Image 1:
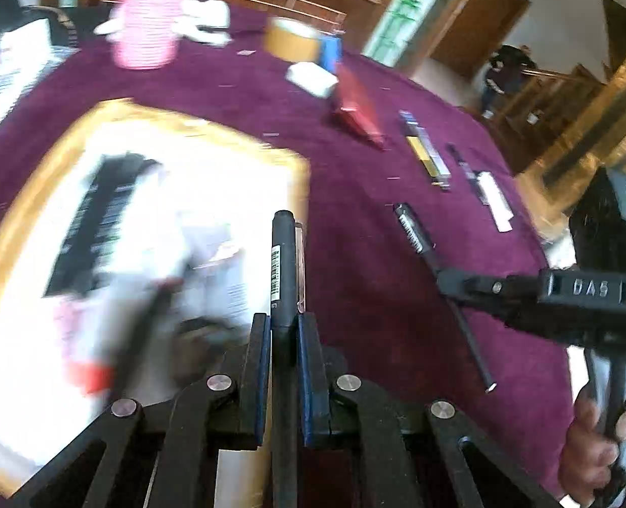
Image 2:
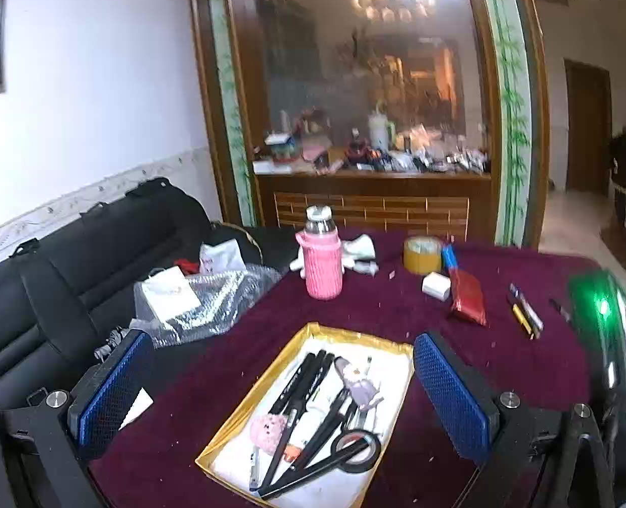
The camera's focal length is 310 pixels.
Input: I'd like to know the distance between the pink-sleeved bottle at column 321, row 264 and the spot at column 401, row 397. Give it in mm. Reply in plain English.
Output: Around 299 mm.
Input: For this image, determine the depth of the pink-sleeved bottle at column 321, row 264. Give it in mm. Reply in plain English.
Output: Approximately 602 mm.
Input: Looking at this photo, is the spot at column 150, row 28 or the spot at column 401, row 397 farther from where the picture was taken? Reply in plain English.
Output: I think the spot at column 150, row 28.
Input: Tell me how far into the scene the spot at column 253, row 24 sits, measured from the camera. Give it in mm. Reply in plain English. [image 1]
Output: The camera is 452 mm from the spot at column 253, row 24.
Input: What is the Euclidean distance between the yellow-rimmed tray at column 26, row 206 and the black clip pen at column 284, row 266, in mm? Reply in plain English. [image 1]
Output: It's about 179 mm.
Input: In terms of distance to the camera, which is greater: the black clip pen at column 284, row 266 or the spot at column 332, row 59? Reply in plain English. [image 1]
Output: The spot at column 332, row 59 is the farther one.
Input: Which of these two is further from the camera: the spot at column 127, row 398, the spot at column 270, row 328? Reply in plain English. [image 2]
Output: It would be the spot at column 270, row 328.
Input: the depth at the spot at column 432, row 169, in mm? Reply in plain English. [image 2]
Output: Approximately 1262 mm.
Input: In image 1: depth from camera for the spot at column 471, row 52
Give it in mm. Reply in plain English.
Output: The camera is 3485 mm from the spot at column 471, row 52.
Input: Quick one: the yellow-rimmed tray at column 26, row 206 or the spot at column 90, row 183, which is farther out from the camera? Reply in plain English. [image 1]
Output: Farther: the spot at column 90, row 183
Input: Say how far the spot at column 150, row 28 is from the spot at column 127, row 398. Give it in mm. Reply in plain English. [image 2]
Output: Looks like 2066 mm.
